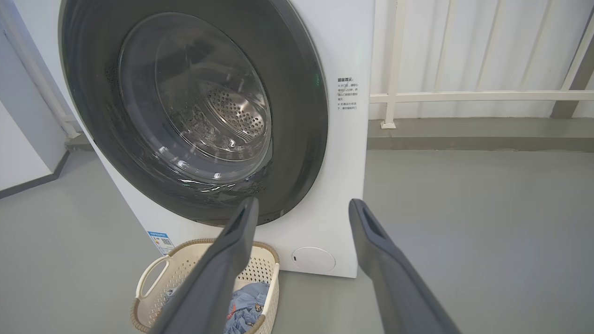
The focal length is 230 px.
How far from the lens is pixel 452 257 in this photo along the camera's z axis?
0.617 meters

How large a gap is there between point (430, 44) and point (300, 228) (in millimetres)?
1005

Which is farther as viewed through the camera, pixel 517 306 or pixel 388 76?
pixel 388 76

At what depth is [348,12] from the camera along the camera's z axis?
284mm

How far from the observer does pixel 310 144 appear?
0.350 metres

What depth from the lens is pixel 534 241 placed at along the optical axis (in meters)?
0.626

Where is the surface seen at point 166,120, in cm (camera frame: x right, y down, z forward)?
(-27.9, -9.9, 49.5)

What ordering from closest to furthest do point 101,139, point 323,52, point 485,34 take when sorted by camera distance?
1. point 323,52
2. point 101,139
3. point 485,34

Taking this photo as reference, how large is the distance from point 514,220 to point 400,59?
2.388ft

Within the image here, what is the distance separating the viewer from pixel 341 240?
503 mm

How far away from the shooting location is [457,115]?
1193mm

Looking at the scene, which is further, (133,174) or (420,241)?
(420,241)

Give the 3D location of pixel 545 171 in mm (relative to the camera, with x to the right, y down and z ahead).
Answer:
(964, 19, 880)

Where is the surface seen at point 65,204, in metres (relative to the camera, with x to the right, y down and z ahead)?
(-1.015, 0.165, 0.985)

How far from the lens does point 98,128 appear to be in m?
0.428

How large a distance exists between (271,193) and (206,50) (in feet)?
0.875

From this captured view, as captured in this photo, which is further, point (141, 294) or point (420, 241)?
point (420, 241)

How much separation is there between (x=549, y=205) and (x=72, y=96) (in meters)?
1.284

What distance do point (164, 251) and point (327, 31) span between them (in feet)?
2.338

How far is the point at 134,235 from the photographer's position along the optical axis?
2.627ft

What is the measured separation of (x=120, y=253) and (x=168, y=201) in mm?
434

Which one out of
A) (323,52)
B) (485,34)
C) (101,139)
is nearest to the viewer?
(323,52)

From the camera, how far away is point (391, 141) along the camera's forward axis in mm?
1123
